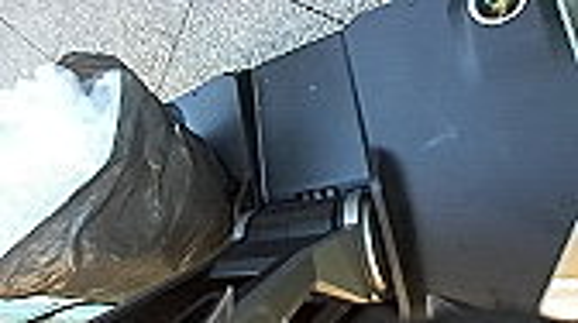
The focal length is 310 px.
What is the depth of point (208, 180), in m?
0.421
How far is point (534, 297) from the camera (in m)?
0.334
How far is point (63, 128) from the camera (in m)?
0.312
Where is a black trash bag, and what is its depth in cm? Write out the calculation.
Position in the image: (142, 225)
Edge pixels: (99, 301), (158, 103)
Apparent span = sqrt((158 - 99)**2 + (301 - 103)**2) = 207 px
Physical span ~ 22.9 cm
Depth = focal length * physical span / apparent span = 310 * 22.9 / 207 = 34.3 cm
